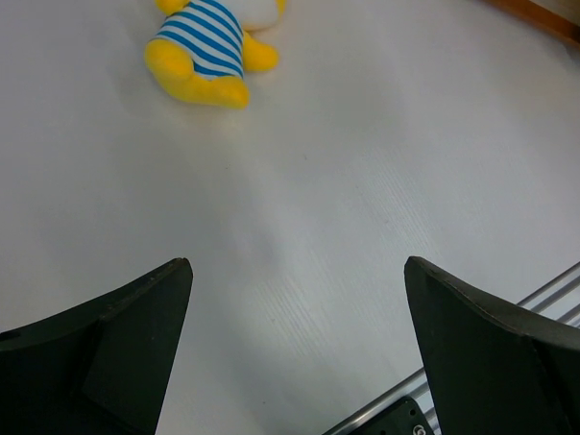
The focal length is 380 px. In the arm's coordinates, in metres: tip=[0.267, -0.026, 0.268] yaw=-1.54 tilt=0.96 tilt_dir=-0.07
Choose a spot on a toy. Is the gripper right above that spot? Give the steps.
Toy: at (203, 50)
Spot straight below the gripper: (264, 257)
Gap right in the picture: about -0.058 m
Gap up in the picture: about 0.183 m
Picture right, in the arm's axes = (cos(yaw), sin(yaw)) = (cos(-1.54), sin(-1.54)) = (0.031, -1.000)
Picture up, in the arm's axes = (-sin(yaw), cos(yaw)) = (1.000, 0.031)
Move = gap right * picture right + gap up * picture up = -0.058 * (0.031, -1.000) + 0.183 * (1.000, 0.031) = (0.181, 0.064) m
Goal = tip + move = (0.267, -0.026) + (0.181, 0.064) = (0.448, 0.038) m
Length of the move = sqrt(0.181^2 + 0.064^2) = 0.192 m
Lined up (within 0.02 m)? 0.192 >= 0.02, so no
